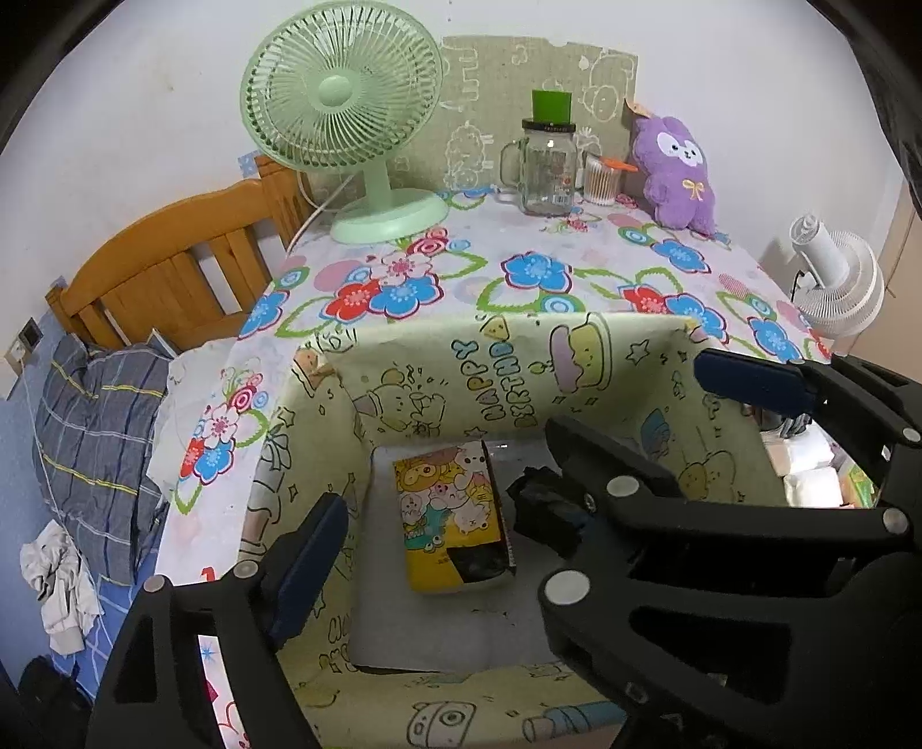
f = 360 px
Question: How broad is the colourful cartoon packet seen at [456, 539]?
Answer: 0.048 m.

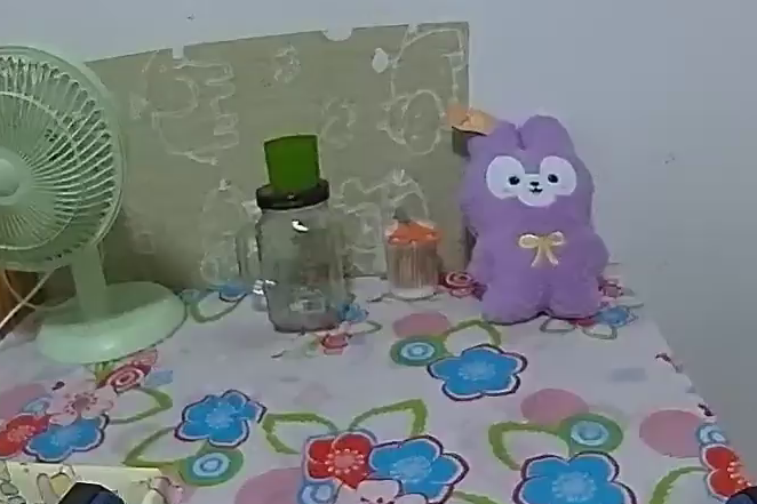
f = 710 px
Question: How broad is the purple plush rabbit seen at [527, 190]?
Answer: 0.121 m.

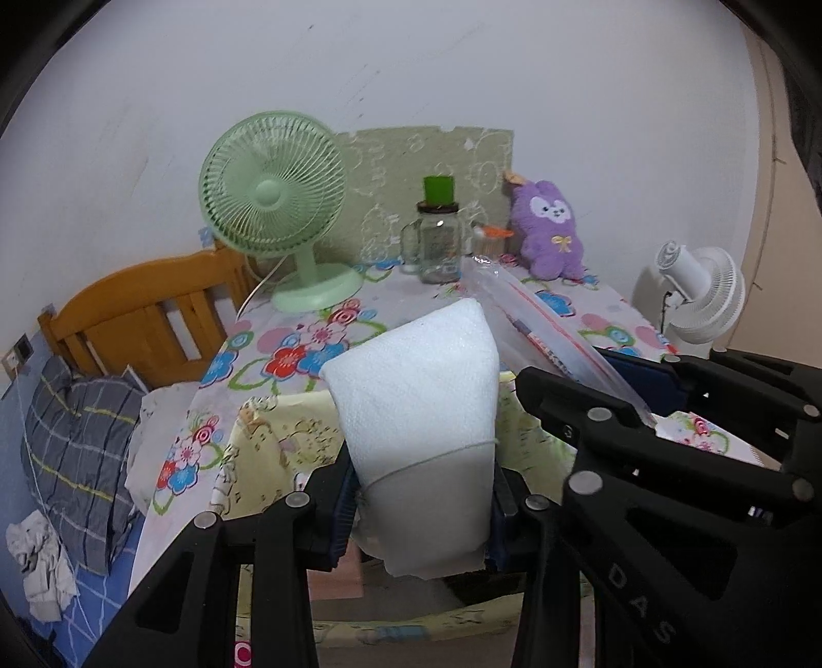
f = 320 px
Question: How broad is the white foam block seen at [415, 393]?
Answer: 0.045 m.

